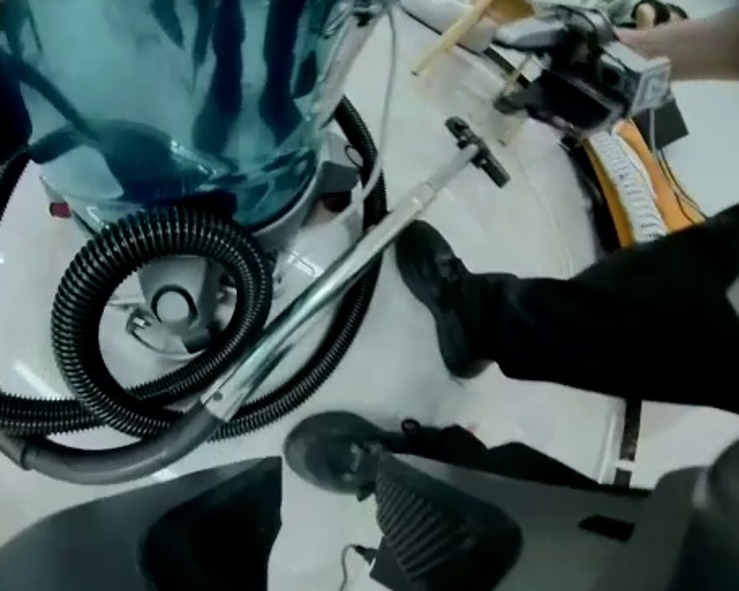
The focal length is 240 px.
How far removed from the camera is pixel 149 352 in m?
0.226

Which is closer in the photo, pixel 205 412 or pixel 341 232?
pixel 205 412

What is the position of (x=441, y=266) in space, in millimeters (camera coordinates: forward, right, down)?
(391, 113, -47)

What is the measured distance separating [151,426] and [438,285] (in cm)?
41.0

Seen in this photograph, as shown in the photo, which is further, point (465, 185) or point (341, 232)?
point (465, 185)

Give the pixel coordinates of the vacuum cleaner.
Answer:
(188, 73)

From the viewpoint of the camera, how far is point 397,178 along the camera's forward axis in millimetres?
535

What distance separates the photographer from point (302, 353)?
12.62 inches

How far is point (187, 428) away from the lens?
0.479 ft

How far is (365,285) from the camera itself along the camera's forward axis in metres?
0.325

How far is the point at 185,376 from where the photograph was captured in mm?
185

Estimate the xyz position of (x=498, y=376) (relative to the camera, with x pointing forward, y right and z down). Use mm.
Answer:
(488, 279, 162)

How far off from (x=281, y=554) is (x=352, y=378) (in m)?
0.285

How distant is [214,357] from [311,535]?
293 millimetres

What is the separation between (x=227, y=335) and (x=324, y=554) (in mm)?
351

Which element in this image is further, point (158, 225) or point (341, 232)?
point (341, 232)

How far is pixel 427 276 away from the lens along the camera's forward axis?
0.399 metres

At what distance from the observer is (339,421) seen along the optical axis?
0.928 ft
